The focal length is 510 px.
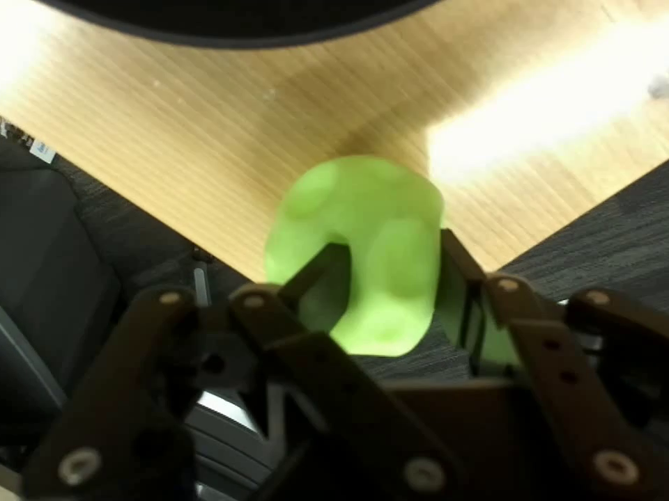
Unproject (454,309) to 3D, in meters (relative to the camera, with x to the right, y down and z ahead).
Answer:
(0.034, 0.017, 0.146)

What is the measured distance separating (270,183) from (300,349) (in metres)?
0.124

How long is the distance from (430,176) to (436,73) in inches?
1.54

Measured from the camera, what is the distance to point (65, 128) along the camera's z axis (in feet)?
0.660

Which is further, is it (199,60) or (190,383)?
(199,60)

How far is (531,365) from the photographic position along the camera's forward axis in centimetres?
9.3

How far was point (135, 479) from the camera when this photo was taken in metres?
0.073

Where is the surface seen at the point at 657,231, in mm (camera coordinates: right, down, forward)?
(793, -47, 1303)

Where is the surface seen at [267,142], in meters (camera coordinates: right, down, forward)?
(-0.026, -0.042, 0.198)

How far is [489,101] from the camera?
18.2 cm

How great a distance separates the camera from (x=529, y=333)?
0.103 metres

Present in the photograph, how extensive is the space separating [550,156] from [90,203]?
42.72 inches

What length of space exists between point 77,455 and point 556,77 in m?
0.175

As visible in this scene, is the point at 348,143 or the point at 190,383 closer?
the point at 190,383

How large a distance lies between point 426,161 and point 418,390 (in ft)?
0.394

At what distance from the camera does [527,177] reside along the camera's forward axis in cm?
19.7

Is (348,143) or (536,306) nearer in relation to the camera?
(536,306)

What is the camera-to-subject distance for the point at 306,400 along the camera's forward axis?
84mm

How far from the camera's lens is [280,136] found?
0.196m

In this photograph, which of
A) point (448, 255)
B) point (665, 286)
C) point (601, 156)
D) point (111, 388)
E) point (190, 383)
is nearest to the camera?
point (111, 388)

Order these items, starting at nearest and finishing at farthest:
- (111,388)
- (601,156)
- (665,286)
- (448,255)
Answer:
(111,388) < (448,255) < (601,156) < (665,286)

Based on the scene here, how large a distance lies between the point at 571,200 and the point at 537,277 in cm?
123.6

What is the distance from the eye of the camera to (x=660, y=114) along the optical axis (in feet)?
0.592
